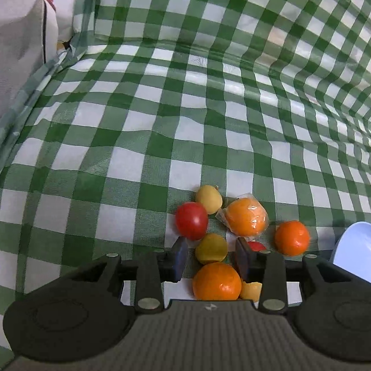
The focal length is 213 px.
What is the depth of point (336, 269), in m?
0.075
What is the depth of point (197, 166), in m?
0.221
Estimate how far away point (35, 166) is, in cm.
15.2
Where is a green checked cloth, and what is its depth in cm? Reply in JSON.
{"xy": [247, 120], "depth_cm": 28.1}
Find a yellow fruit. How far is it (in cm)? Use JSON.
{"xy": [211, 248], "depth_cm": 16.9}
